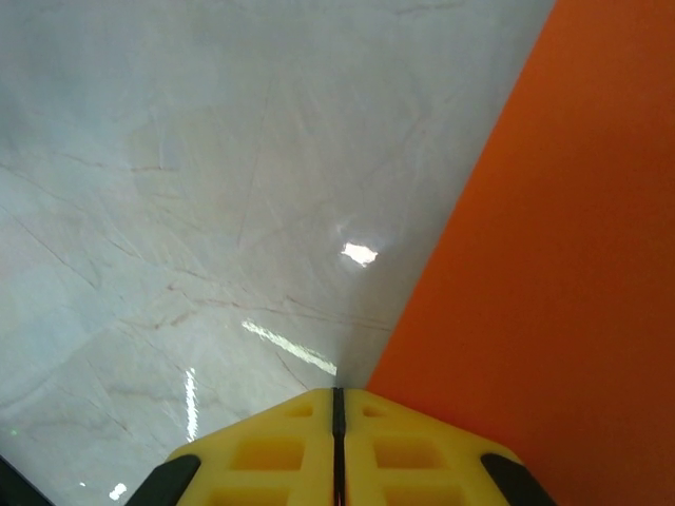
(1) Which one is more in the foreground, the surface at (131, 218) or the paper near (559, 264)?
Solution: The closer one is the paper near (559, 264).
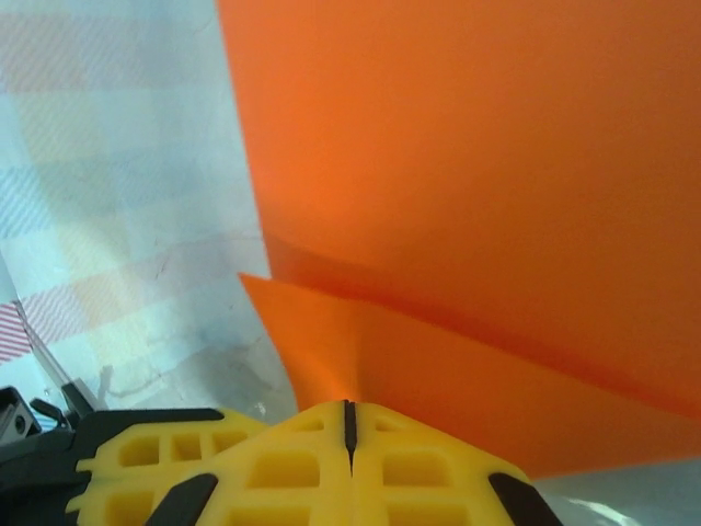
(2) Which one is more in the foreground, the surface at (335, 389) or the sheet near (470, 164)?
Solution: The closer one is the sheet near (470, 164).
